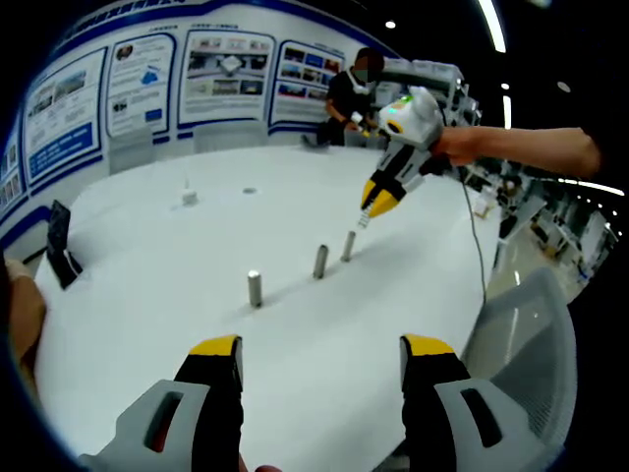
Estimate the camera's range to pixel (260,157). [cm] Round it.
It's 85 cm away.
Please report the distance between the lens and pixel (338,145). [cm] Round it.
Its depth is about 150 cm.
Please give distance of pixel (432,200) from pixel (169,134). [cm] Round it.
I get 218 cm.
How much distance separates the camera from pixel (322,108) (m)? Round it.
It's roughly 2.33 m from the lens.
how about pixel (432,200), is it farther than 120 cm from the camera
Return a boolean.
False
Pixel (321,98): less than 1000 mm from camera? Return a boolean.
False
